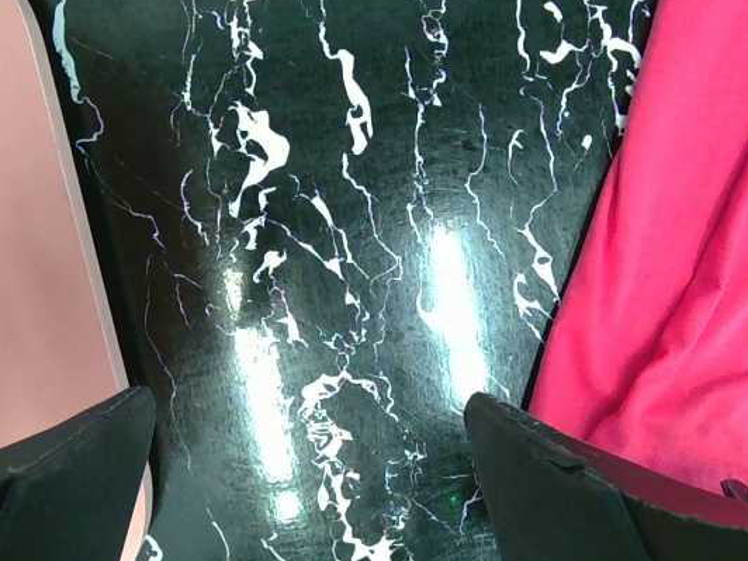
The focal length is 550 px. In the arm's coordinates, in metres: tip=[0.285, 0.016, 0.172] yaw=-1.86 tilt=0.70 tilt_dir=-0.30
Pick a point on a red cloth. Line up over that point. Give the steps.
Red cloth: pixel (654, 366)
Going straight down, the gripper lands at: (309, 322)
Error right in the picture ~ 0.188 m
Error up in the picture ~ -0.019 m
Picture right, in the arm's axes = (cos(yaw), sin(yaw)) = (cos(-1.86), sin(-1.86)) = (-0.285, -0.958)
Picture up, in the arm's axes = (-sin(yaw), cos(yaw)) = (0.958, -0.285)
Move = error right * picture right + error up * picture up = 0.188 * (-0.285, -0.958) + (-0.019) * (0.958, -0.285) = (-0.072, -0.175) m
New position = tip + move = (0.285, 0.016) + (-0.072, -0.175) = (0.213, -0.159) m
Distance to move = sqrt((-0.072)**2 + (-0.175)**2) = 0.189 m
Lined up before the move (within 0.02 m)? 0.189 >= 0.02, so no
